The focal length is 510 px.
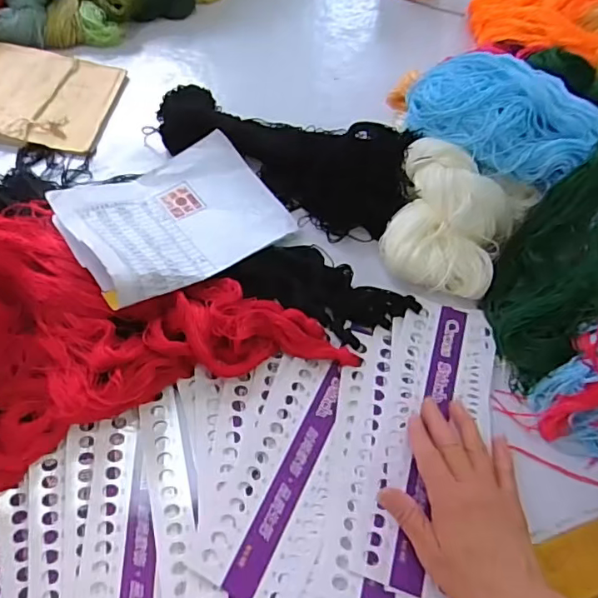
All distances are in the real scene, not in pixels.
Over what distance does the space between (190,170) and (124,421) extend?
0.889 feet

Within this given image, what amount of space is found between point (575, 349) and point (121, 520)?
0.405 metres

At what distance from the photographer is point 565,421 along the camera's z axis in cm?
45.4

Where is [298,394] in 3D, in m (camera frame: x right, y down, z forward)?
(-0.002, 0.083, 0.453)

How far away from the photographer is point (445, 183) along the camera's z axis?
495mm

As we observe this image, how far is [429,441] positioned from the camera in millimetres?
423

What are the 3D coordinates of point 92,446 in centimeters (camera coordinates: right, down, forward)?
(-17.1, 12.2, 41.7)

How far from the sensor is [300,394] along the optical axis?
1.485 ft

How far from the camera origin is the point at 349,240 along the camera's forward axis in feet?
1.779

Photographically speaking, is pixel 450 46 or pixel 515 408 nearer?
pixel 515 408

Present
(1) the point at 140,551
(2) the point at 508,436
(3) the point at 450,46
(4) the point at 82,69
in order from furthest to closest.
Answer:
(3) the point at 450,46
(4) the point at 82,69
(2) the point at 508,436
(1) the point at 140,551

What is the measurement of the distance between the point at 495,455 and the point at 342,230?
25.0 cm

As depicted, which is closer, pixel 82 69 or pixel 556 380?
pixel 556 380

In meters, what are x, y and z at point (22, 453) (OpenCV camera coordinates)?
(-0.222, 0.123, 0.398)

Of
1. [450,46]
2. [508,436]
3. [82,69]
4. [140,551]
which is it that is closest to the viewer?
[140,551]

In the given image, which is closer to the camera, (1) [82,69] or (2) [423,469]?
(2) [423,469]

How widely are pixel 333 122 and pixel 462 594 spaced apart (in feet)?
1.582

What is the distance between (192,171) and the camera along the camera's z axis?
0.542 m

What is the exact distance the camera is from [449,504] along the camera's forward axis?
0.378 metres

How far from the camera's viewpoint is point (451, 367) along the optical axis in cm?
48.0

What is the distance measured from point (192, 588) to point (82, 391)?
0.554ft

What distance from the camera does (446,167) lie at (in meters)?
0.498

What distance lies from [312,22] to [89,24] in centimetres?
30.7
